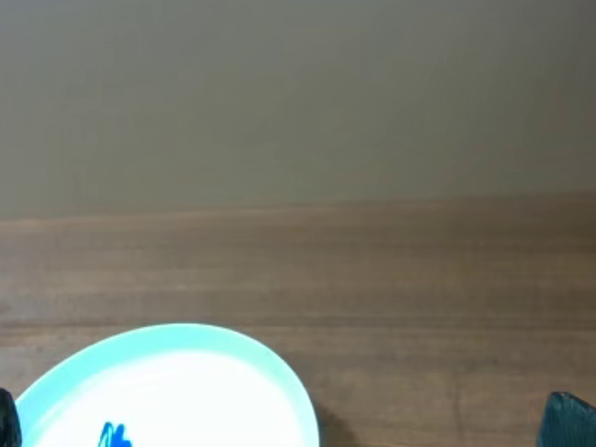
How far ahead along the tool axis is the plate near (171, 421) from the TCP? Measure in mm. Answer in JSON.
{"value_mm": 171}
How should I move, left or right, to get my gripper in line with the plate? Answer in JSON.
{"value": "left"}
